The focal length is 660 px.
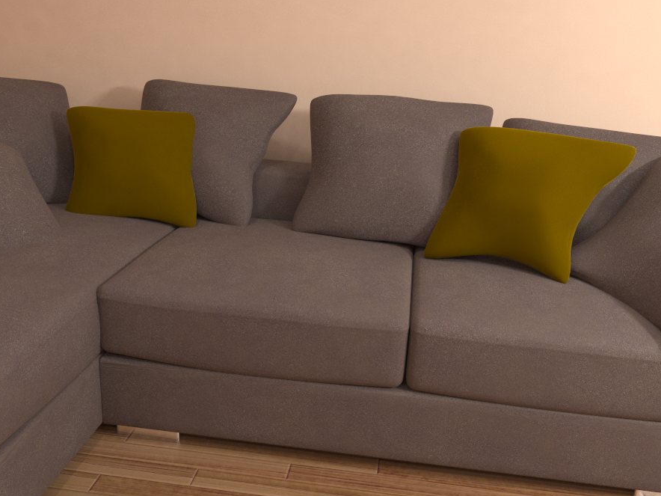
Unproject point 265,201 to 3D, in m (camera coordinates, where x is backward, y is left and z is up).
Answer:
(-2.98, 0.29, 0.21)

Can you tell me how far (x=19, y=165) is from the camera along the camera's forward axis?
253 cm

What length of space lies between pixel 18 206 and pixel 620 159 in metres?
2.13

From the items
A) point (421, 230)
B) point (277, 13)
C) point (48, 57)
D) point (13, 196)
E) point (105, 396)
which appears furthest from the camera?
point (48, 57)

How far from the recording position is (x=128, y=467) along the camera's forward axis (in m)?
2.13

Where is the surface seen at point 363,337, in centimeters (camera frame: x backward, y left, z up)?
(-202, -10, -27)

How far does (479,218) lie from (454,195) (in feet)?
0.57

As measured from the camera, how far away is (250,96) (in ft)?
9.67

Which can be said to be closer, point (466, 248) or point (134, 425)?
point (134, 425)

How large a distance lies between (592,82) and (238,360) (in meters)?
2.12

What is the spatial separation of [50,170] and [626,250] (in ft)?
7.64

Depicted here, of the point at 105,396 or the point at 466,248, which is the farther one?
the point at 466,248

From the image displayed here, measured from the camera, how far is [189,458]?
2.19m

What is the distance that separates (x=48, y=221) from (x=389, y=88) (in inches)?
65.3

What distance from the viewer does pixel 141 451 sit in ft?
7.26

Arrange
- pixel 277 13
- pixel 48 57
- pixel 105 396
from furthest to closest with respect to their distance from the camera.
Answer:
pixel 48 57
pixel 277 13
pixel 105 396

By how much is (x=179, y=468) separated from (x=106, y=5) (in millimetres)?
2287

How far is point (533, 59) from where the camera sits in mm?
3072

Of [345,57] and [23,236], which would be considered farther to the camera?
[345,57]

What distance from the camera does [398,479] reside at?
2.14 metres

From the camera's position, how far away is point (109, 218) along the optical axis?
2.72 m

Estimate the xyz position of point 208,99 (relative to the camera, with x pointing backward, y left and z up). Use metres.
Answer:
(-2.94, 0.54, 0.65)

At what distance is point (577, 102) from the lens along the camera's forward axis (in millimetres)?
3104
